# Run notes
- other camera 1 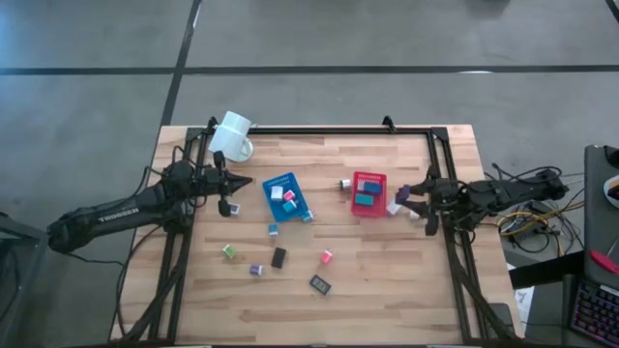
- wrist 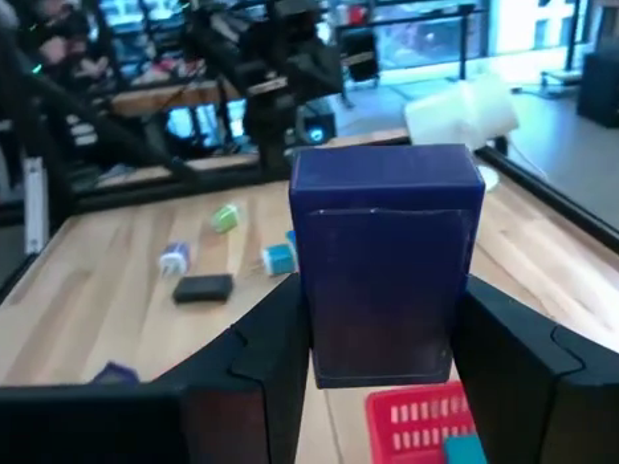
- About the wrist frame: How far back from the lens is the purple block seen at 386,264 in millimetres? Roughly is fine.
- Around 88 mm
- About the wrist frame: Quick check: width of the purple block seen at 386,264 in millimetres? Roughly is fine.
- Around 35 mm
